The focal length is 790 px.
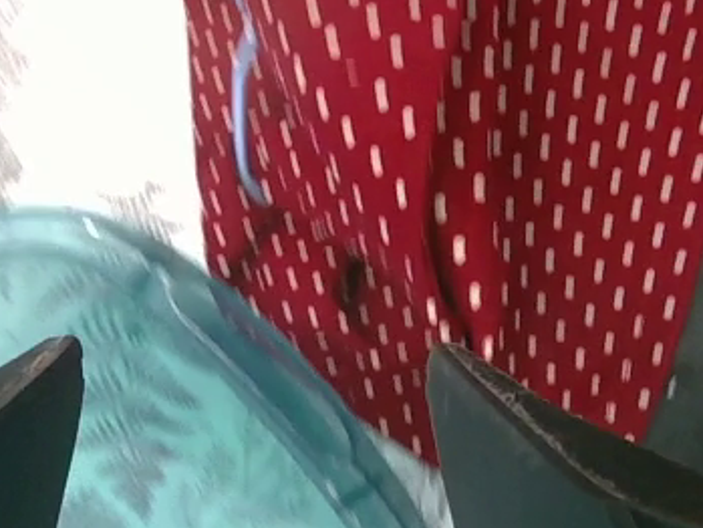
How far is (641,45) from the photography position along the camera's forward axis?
289mm

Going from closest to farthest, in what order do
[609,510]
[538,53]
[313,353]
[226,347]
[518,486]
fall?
[609,510] → [518,486] → [226,347] → [538,53] → [313,353]

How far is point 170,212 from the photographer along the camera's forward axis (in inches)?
13.66

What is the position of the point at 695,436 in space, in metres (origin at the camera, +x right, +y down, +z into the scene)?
(0.124, 0.063, 0.302)

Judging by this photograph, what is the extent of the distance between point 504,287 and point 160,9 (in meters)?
0.191

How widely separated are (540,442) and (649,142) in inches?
8.75

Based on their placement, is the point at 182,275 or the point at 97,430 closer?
the point at 182,275

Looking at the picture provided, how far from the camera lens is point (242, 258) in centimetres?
32.5

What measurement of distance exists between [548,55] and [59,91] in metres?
0.217

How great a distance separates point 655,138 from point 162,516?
0.259 m

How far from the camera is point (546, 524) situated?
0.305ft

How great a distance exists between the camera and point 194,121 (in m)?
0.324

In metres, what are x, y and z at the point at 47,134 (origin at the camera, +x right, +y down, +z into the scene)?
(-0.144, -0.062, 0.361)

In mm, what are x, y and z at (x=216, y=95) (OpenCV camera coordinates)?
(-55, -68, 315)

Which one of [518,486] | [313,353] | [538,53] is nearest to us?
[518,486]

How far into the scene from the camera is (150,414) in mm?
353

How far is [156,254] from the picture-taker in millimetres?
265

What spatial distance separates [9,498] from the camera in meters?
0.104

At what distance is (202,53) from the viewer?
31.5cm

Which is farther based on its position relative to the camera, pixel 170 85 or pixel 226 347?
pixel 170 85

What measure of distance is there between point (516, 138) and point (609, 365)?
0.090 m

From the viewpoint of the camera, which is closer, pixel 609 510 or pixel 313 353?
pixel 609 510

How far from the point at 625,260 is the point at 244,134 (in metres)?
0.149
